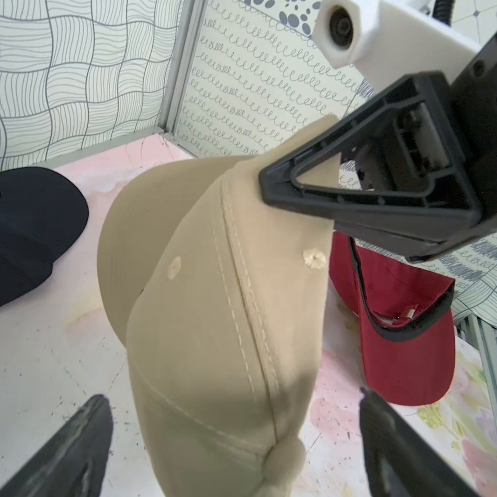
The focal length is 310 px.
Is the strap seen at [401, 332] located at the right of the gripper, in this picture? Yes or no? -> Yes.
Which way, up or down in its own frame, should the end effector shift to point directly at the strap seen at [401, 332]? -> Down.
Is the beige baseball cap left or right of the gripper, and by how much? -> Left 0.8 centimetres.
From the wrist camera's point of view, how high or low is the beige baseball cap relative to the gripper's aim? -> Up 2.4 centimetres.
